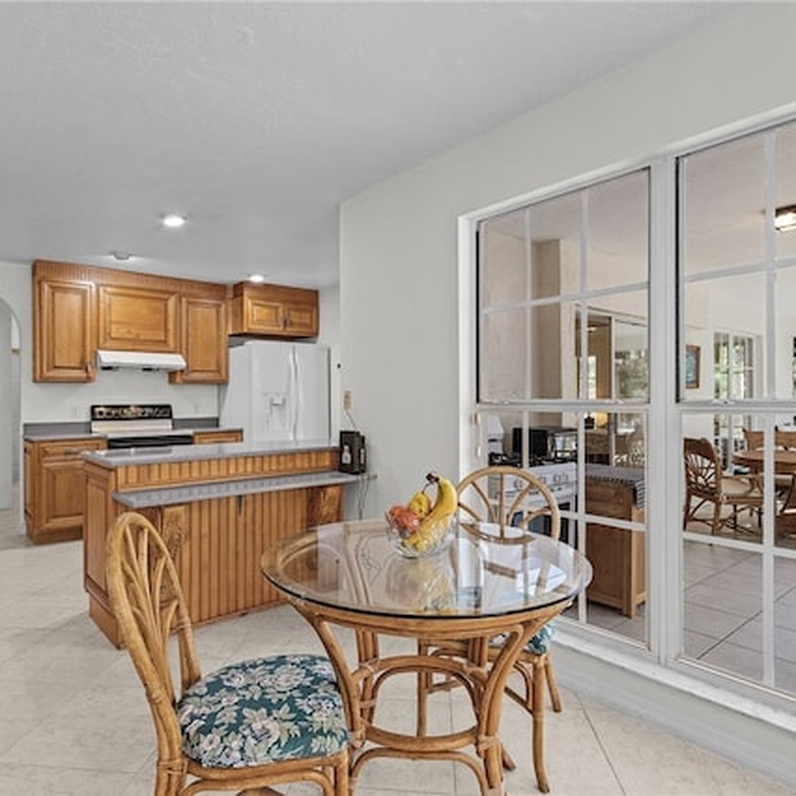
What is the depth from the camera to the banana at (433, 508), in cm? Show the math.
Edge pixels: (446, 478), (413, 552)
Actual size across the view ≈ 25.0 cm
Apparent size = √((446 − 413)² + (552 − 478)²) = 81 px
Focal length ≈ 590 px
Depth = focal length × actual size / apparent size = 590 × 25.0 / 81 = 182.1 cm
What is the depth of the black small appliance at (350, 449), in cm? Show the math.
Edge pixels: (352, 429), (352, 474)
Actual size across the view ≈ 26.4 cm
Apparent size = 474 − 429 = 45 px
Depth = focal length × actual size / apparent size = 590 × 26.4 / 45 = 346.1 cm
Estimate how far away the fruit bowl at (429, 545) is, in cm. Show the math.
Edge pixels: (388, 540), (454, 524)
Actual size across the view ≈ 20.8 cm
Apparent size = √((454 − 388)² + (540 − 524)²) = 68 px
Depth = focal length × actual size / apparent size = 590 × 20.8 / 68 = 180.5 cm
